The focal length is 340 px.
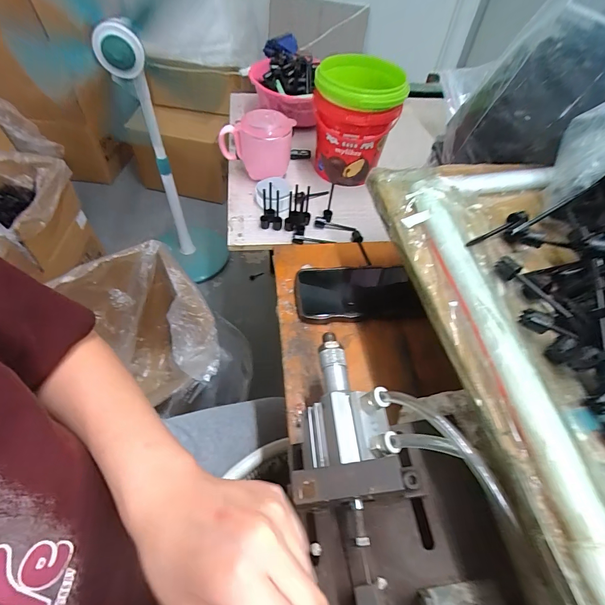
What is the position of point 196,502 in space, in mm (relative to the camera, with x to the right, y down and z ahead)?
(-60, 114, 194)

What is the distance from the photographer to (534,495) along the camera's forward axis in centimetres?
18.4

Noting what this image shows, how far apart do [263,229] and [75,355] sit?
30.1cm

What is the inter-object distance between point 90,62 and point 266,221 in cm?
126.1

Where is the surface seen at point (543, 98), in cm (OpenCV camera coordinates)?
(26.1, -22.1, 36.8)

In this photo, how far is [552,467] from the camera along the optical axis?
0.599ft

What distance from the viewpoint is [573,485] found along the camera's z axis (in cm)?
17.6

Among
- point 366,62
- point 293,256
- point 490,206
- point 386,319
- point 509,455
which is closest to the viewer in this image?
point 509,455

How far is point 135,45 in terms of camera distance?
0.743 meters

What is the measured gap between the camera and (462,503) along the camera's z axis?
0.824ft

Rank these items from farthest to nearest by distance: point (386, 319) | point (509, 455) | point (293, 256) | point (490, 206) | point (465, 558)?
point (293, 256), point (386, 319), point (490, 206), point (465, 558), point (509, 455)

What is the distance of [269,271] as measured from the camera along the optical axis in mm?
1370

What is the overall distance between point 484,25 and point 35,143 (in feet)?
6.067

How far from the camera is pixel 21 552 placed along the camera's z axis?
0.550ft

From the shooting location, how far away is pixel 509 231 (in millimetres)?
312

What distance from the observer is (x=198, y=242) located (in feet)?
4.881

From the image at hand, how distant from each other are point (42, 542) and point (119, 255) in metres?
0.721

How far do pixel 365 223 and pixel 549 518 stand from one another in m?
0.425

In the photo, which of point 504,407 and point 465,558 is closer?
point 504,407

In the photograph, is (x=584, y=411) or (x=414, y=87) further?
(x=414, y=87)

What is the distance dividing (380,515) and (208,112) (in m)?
1.594

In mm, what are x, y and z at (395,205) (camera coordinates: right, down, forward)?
(92, -97, 337)

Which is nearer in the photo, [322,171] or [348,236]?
[348,236]
